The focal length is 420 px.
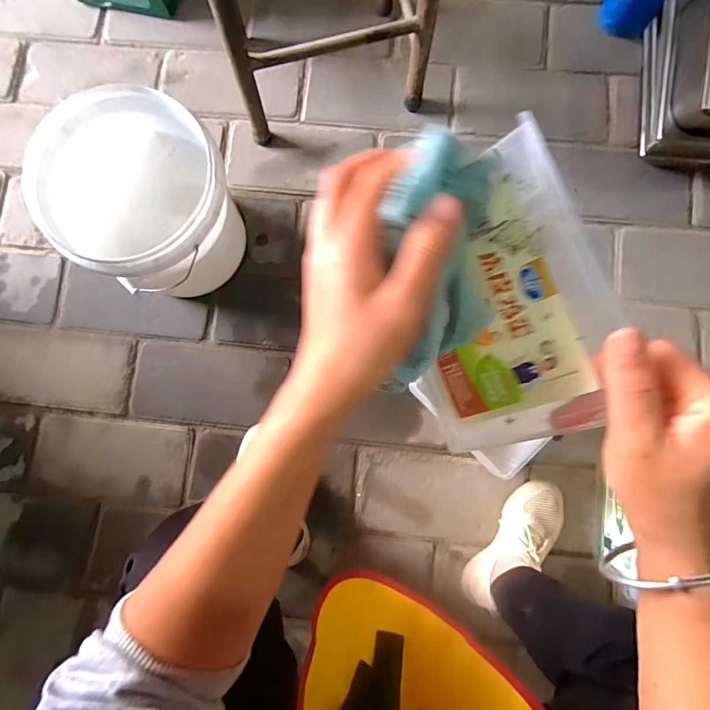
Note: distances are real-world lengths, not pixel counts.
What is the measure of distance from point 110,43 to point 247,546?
1119mm

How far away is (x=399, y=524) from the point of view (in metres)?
0.743

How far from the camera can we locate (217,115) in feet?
2.832

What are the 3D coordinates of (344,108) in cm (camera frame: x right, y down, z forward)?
(-2.1, -49.7, 85.9)

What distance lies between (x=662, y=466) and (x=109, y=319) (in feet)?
2.915

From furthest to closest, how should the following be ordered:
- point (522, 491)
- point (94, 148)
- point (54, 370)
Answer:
point (54, 370) → point (522, 491) → point (94, 148)

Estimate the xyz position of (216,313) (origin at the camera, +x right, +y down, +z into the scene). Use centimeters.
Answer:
(-26.8, -8.0, 81.7)

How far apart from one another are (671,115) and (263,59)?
66.7 cm

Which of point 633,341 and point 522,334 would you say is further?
point 522,334

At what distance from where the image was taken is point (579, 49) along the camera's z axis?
83.6 centimetres

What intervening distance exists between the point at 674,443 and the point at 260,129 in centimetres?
80.7

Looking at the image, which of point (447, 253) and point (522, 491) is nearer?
point (447, 253)

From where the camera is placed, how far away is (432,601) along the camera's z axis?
0.717m

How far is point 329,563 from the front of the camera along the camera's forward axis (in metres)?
0.733

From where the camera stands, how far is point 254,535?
226 mm

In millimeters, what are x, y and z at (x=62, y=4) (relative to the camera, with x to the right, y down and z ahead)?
(-639, -763, 925)

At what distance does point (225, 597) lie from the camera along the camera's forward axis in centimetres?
22.3

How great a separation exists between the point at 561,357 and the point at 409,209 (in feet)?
0.392

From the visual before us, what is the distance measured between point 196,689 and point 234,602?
44 millimetres

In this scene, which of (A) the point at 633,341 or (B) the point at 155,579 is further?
(B) the point at 155,579

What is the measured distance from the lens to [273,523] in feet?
0.769

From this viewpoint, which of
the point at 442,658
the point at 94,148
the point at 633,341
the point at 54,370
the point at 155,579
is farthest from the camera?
the point at 54,370

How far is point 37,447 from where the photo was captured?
0.789m
